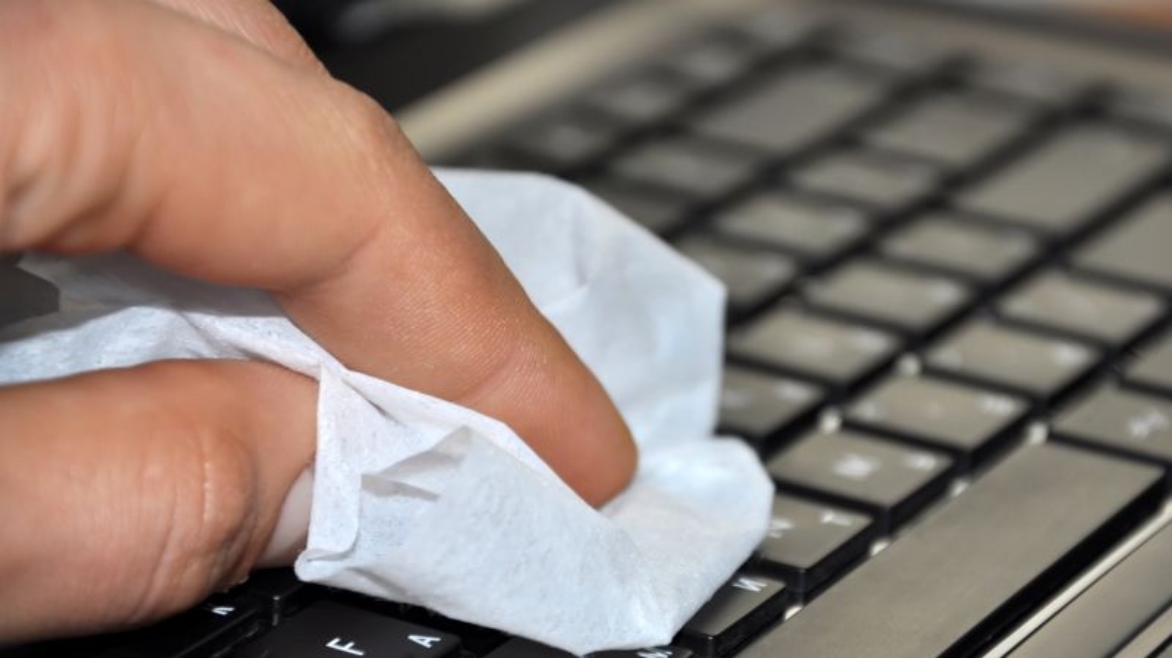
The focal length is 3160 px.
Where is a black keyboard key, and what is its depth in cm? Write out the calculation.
Location: (793, 107)
Opposite edges: (696, 131), (887, 84)
Apparent size = sqrt((887 - 696)^2 + (131 - 84)^2) = 197 px
Physical size: about 2.4 cm
Distance = focal length * physical size / apparent size = 3160 * 2.4 / 197 = 38.5 cm
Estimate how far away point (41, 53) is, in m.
0.241
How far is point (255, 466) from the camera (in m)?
0.265
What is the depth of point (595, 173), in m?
0.370
